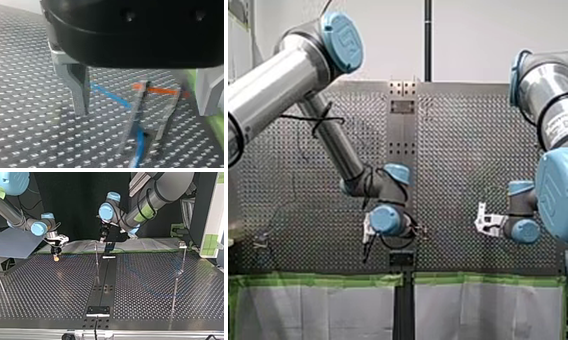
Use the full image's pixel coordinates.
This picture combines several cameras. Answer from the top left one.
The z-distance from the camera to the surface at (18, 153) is thirty-six centimetres.
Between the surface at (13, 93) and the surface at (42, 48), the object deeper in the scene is the surface at (42, 48).
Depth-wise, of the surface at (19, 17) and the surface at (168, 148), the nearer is the surface at (168, 148).
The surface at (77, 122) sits forty-four centimetres from the camera.
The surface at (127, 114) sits forty-nine centimetres from the camera.
